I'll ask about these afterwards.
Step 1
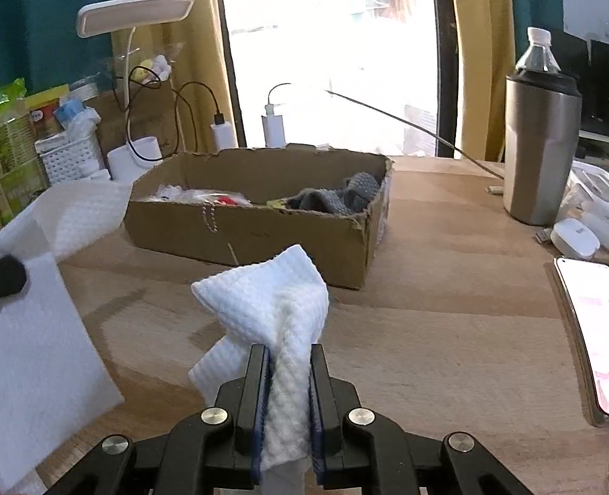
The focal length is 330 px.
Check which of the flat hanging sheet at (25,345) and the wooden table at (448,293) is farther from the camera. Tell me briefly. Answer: The wooden table lies farther out.
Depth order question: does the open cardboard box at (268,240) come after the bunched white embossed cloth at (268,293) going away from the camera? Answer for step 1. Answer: yep
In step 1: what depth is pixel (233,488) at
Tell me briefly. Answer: Its depth is about 6.1 cm.
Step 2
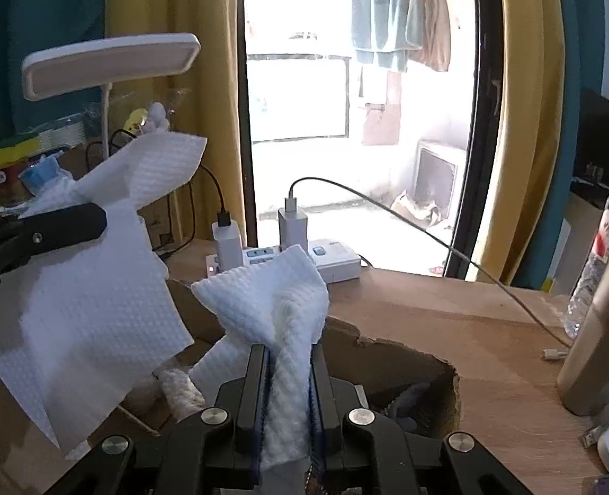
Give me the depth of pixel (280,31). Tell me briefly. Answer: 151.2 cm, roughly.
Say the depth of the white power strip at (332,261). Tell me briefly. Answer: It's 40.1 cm away.
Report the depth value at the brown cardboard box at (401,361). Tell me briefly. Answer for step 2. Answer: Roughly 21.6 cm from the viewpoint.
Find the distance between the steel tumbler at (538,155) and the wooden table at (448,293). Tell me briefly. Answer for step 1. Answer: 18.0 cm or so.
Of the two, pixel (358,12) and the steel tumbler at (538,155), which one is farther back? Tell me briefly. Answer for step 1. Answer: Pixel (358,12) sits farther back.
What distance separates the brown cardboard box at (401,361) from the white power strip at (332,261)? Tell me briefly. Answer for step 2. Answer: Roughly 19.9 cm.
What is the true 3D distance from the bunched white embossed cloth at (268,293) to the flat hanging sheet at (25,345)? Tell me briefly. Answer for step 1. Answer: Roughly 13.3 cm.
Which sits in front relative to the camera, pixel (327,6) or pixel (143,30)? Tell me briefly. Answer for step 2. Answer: Going with pixel (143,30).
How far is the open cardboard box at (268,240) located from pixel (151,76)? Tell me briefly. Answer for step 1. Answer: About 44.9 cm apart.
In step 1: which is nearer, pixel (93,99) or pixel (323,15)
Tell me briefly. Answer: It's pixel (93,99).
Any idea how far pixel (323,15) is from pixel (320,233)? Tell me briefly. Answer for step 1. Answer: Looks like 177.1 cm.
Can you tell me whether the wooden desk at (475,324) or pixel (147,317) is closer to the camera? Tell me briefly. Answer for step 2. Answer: Pretty sure it's pixel (147,317).
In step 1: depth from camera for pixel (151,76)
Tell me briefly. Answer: About 47.5 cm from the camera.
